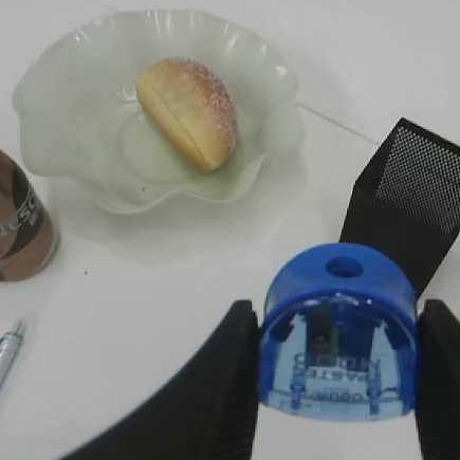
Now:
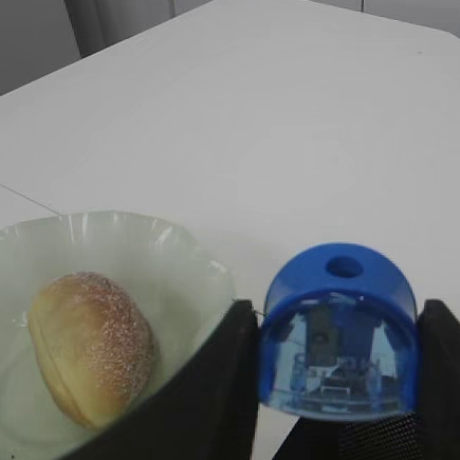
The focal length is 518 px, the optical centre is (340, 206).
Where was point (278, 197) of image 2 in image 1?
[314, 17]
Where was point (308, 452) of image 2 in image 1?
[372, 182]
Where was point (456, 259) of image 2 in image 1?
out of view
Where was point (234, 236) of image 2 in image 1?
[280, 47]
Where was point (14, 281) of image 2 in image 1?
[115, 63]
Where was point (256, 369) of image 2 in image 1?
on the gripper
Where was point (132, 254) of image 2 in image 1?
[208, 50]
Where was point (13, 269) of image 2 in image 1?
[114, 52]
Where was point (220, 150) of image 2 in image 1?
out of view
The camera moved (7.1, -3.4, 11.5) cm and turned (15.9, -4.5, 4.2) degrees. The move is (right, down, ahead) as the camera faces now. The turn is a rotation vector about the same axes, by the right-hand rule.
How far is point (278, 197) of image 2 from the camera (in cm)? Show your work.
In image 1: (314, 17)
Lens distortion: small
Corrected for the turn = (314, 17) rotated by (-15.9, 4.5, -4.2) degrees = (347, 169)
Shift in x = 347 - 278 = 69 px
Pixels from centre = 347 - 340 = 7 px
Depth = (focal length * move right - pixels from centre * move ahead) / shift = (518 * 7.1 - 7 * 11.5) / 69 = (3677.8 - 80.5) / 69 = 3597.3 / 69 = 52.1 cm
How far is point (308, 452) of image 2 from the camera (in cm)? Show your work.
In image 1: (372, 182)
Lens distortion: small
Corrected for the turn = (372, 182) rotated by (-15.9, 4.5, -4.2) degrees = (418, 324)
Shift in y = 324 - 452 = -128 px
Pixels from centre = 324 - 206 = 118 px
Depth = (focal length * move down - pixels from centre * move ahead) / shift = (518 * (-3.4) - 118 * 11.5) / (-128) = (-1761.2 - 1357) / (-128) = -3118.2 / (-128) = 24.4 cm
